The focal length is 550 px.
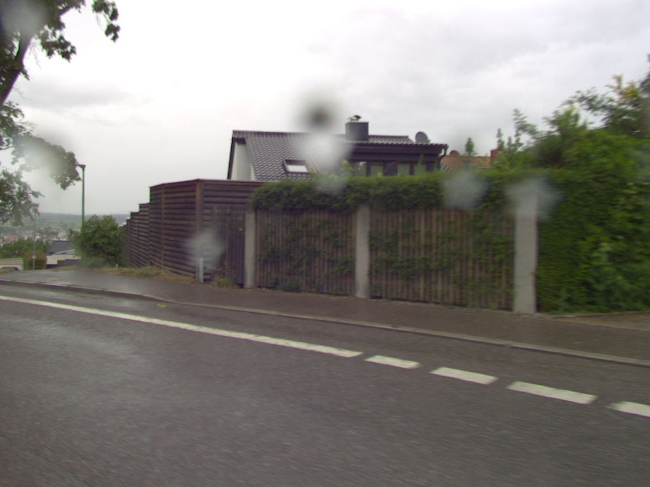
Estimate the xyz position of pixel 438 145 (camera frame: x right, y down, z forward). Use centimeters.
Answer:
(447, -384, 2257)

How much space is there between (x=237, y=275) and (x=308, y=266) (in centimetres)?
171

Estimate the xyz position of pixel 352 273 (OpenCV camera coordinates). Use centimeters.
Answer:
(43, 48, 930)

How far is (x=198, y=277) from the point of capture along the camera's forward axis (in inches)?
439

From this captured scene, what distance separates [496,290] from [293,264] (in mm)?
3479

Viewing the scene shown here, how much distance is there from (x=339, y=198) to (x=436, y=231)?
5.56 feet

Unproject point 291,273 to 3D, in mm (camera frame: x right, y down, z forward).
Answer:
(-635, 512, 9980)

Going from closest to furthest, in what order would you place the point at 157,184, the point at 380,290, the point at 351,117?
1. the point at 380,290
2. the point at 157,184
3. the point at 351,117

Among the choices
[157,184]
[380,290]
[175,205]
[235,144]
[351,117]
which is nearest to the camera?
[380,290]

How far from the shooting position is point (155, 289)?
33.7 feet

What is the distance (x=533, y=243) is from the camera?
25.0ft

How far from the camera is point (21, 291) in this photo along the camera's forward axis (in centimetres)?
1063

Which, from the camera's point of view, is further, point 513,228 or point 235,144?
point 235,144

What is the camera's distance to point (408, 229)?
8.64 metres

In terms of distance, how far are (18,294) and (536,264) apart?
899 centimetres

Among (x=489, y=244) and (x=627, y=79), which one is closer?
(x=489, y=244)

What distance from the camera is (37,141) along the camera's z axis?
16896 millimetres

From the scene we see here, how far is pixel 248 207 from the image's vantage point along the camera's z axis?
1045 centimetres

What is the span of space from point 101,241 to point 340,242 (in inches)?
329

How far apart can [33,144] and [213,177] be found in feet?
31.2

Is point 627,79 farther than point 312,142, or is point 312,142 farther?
point 312,142

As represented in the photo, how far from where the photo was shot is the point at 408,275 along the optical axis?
8660 millimetres

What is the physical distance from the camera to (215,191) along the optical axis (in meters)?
11.1
